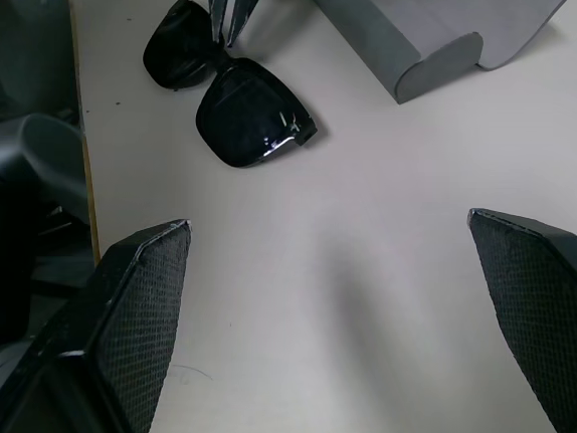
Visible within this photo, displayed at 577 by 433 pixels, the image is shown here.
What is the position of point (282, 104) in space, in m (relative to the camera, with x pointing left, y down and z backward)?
(0.003, -0.060, -0.211)

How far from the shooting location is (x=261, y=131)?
211 mm

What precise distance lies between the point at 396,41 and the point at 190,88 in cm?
12.5

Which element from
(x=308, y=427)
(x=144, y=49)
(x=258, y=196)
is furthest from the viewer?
(x=144, y=49)

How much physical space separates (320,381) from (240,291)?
5.1 centimetres

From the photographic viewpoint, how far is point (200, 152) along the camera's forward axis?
0.725 ft

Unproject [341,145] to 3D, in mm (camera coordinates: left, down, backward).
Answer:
(-29, -39, -217)

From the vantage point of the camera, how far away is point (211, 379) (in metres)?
0.165

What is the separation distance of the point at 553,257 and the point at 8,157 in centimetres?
43.8

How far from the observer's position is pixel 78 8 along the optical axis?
29.5 centimetres

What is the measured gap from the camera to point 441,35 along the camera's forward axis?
21.2cm

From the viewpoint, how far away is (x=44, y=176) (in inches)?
15.27

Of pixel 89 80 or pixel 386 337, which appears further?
pixel 89 80

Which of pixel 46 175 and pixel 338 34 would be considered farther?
pixel 46 175

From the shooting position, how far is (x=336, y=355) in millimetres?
165

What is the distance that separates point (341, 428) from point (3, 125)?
41.2 cm

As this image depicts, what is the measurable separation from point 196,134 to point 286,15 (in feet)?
0.374

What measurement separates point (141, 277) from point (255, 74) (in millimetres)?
175

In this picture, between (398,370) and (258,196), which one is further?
(258,196)

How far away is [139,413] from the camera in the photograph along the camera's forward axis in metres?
0.067

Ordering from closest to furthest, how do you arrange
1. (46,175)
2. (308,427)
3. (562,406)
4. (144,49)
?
(562,406) → (308,427) → (144,49) → (46,175)

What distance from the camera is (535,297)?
0.073 m

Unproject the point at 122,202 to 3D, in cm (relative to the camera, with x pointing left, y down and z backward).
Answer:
(8.7, -0.8, -21.0)
